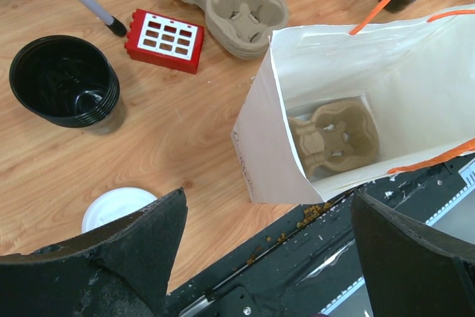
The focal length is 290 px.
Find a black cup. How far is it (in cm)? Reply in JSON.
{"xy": [64, 84], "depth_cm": 33.6}
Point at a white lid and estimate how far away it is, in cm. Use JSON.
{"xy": [121, 201], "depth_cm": 36.4}
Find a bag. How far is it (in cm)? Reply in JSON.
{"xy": [435, 69], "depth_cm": 30.4}
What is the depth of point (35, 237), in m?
0.358
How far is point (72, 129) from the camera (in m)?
0.387
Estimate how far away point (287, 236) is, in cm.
45.2
